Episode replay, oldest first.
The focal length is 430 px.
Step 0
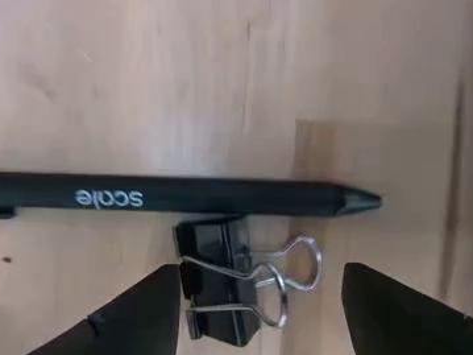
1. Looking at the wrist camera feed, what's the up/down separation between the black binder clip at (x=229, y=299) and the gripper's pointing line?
0.6 cm down
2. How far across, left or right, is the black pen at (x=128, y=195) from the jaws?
3.8 cm left
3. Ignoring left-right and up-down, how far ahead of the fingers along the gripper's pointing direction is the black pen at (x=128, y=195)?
1.3 cm
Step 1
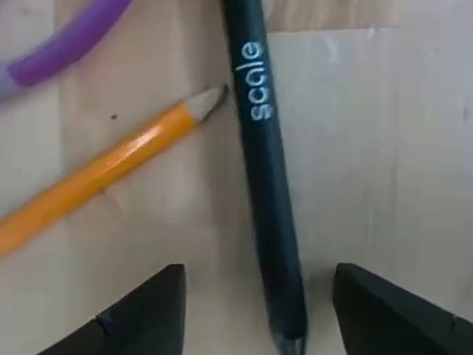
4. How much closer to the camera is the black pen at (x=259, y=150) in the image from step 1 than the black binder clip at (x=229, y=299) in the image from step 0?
2.1 cm
